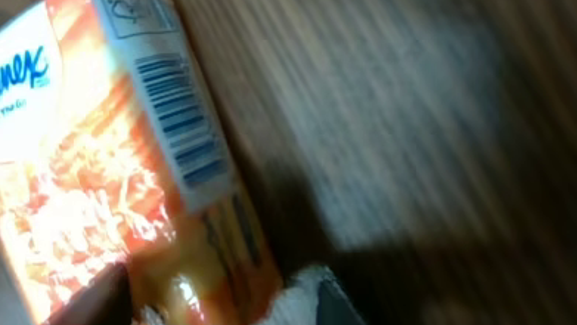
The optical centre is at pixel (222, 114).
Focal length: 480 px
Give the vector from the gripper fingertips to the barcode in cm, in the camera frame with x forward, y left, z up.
-0.3, 0.6, 3.1
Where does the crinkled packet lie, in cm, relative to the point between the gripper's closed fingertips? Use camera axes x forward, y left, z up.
-0.4, 2.6, 3.3
